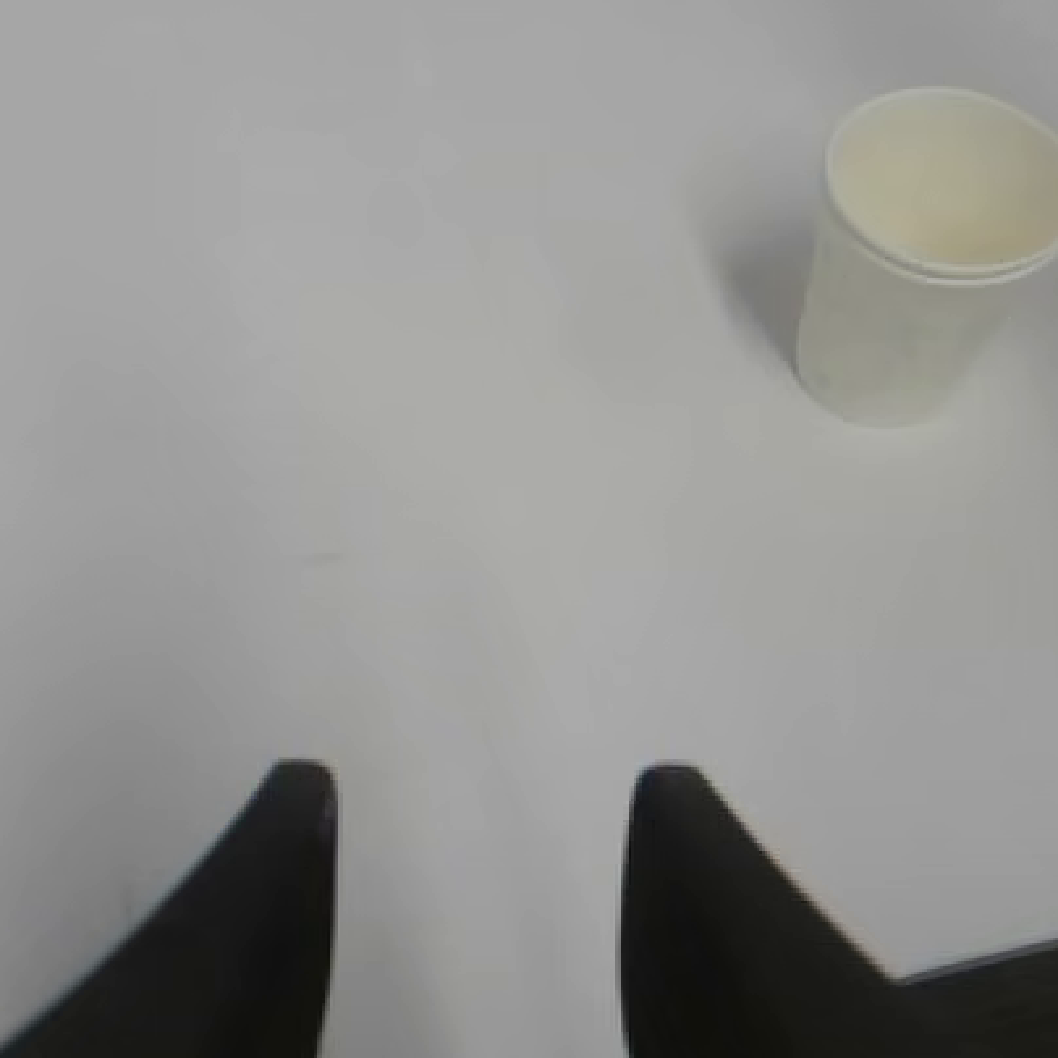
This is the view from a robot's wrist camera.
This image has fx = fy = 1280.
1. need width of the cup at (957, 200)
Around 2.4 in, I'd say.
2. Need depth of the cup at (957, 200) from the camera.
Somewhere near 15.4 in.
